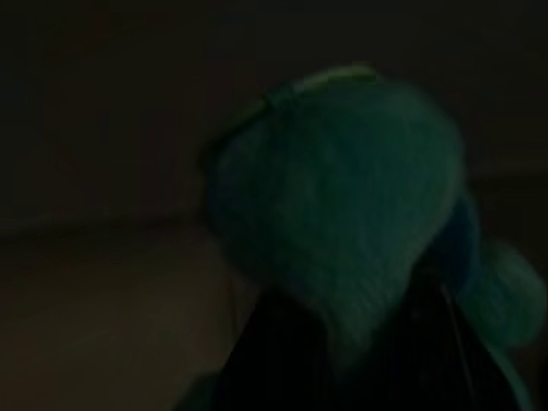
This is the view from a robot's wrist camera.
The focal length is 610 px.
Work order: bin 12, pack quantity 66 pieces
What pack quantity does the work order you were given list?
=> 66 pieces
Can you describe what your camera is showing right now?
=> A very dark, blurry view shows a fuzzy teal plush toy close up by the dark gripper fingers, with a dim plain surface behind it.
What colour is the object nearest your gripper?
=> Teal green
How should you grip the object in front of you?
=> Gently, since it looks soft
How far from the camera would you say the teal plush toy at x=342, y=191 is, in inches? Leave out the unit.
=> 3.2
